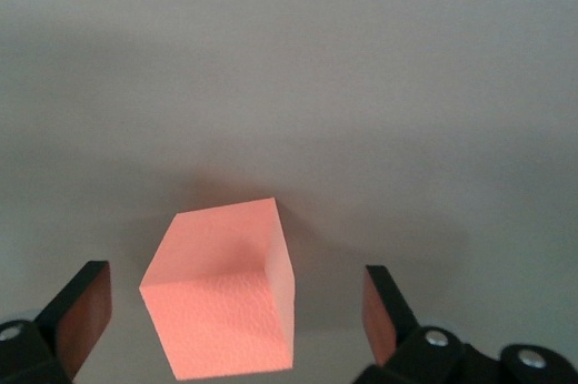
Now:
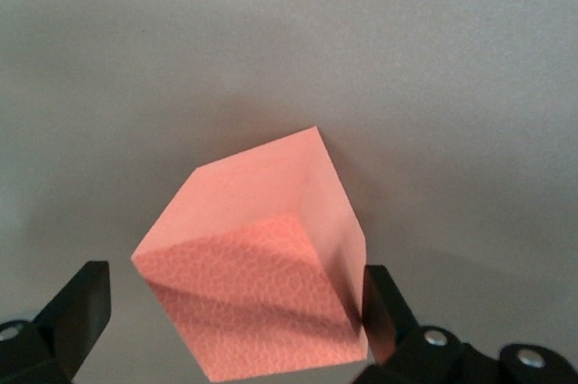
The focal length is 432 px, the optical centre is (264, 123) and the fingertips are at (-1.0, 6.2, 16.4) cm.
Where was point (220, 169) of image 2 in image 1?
[199, 219]
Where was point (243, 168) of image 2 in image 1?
[219, 223]
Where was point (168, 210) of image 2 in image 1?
[161, 249]
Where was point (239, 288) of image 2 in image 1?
[217, 316]
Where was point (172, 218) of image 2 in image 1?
[167, 257]
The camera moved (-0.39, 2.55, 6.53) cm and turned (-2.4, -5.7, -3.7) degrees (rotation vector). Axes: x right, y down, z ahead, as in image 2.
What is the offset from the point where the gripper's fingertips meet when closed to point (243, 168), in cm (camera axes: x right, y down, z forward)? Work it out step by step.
In image 1: (219, 223)
Lens distortion: small
Corrected for the turn = (219, 223) rotated by (2.4, 5.7, 3.7) degrees = (257, 202)
Parallax in y = 202 − 168 = 34 px
Pixels from centre = 202 − 123 = 79 px
Depth = (focal length × move down − pixels from centre × move ahead) ÷ parallax = (432 × 2.55 − 79 × 6.53) ÷ 34 = (1101.6 − 515.87) ÷ 34 = 585.73 ÷ 34 = 17.2 cm
Right of the camera = (x − centre x) × depth ÷ focal length = (243 − 264) × 17.2 ÷ 432 = -0.8 cm
Down from the camera = (y − centre y) × depth ÷ focal length = (168 − 123) × 17.2 ÷ 432 = 1.8 cm
From the fingertips = (right, down, depth) − fingertips = (-0.8, 1.8, 17.2) − (-1.0, 6.2, 16.4) = (0.2, -4.4, 0.8) cm
Between the fingers? no
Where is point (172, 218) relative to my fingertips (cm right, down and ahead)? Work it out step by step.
In image 1: (167, 257)
Lens distortion: too large to triangulate
Depth ≈ 15.1 cm
Right of the camera = (x − centre x) × depth ÷ focal length = (172 − 264) × 15.1 ÷ 432 = -3.2 cm
Down from the camera = (y − centre y) × depth ÷ focal length = (218 − 123) × 15.1 ÷ 432 = 3.3 cm
From the fingertips = (right, down, depth) − fingertips = (-3.2, 3.3, 15.1) − (-1.0, 6.2, 16.4) = (-2.2, -2.9, -1.3) cm
Between the fingers? no
